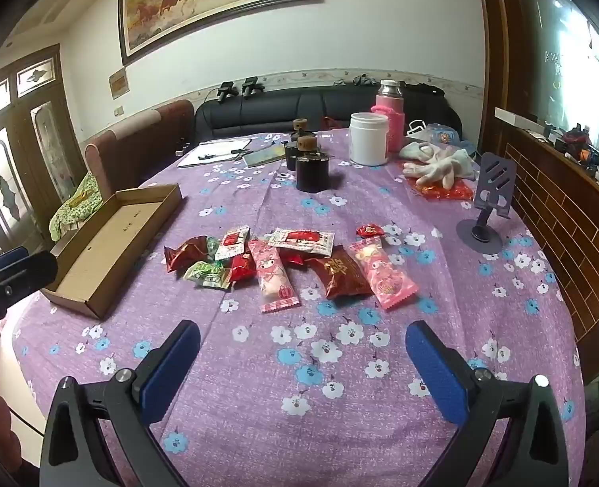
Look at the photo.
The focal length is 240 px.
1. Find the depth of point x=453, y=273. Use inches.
approx. 9.7 in
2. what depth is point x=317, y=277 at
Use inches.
approx. 10.7 in
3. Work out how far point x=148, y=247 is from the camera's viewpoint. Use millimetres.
approx. 346 mm
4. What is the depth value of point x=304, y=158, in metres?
approx. 0.400 m
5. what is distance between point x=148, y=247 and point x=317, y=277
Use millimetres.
approx. 282 mm
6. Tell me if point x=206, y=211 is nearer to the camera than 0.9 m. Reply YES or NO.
YES
